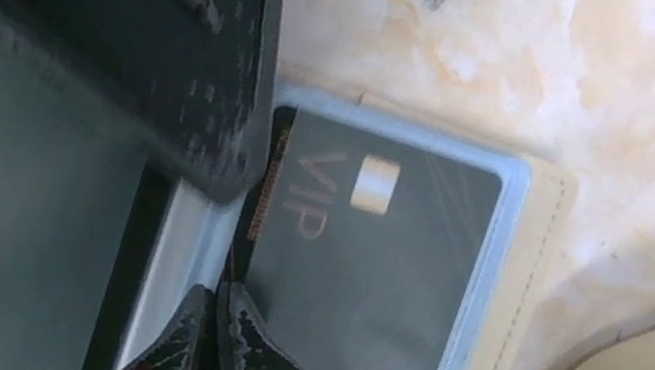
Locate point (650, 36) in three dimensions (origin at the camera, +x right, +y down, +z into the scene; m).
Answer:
(0.080, -0.037, 0.187)

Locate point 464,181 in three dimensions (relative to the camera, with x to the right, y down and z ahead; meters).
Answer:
(0.029, -0.001, 0.159)

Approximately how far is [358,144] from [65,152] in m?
0.06

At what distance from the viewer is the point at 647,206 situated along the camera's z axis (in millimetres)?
193

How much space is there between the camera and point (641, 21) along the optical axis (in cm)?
18.5

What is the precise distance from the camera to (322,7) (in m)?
0.16

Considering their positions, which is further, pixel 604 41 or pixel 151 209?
pixel 604 41

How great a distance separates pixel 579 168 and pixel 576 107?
0.051 feet

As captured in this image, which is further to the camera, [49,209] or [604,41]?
[604,41]

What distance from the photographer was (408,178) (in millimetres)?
155

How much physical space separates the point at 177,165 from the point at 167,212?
0.03 meters

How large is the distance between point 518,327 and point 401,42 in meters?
0.08

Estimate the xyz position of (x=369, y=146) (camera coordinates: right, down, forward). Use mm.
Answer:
(8, -8, 152)

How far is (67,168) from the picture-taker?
5.33 inches

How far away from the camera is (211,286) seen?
0.480 feet

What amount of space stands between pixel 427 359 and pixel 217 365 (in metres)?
0.07

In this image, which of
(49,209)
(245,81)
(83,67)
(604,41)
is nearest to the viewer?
(83,67)

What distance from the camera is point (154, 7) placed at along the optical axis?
9.7cm

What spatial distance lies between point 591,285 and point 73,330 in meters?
0.13

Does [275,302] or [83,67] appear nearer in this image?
[83,67]

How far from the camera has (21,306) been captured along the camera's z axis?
5.32 inches

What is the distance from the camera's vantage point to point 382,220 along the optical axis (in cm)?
15.5

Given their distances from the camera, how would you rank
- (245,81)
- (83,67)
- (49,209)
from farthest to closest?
(49,209)
(245,81)
(83,67)
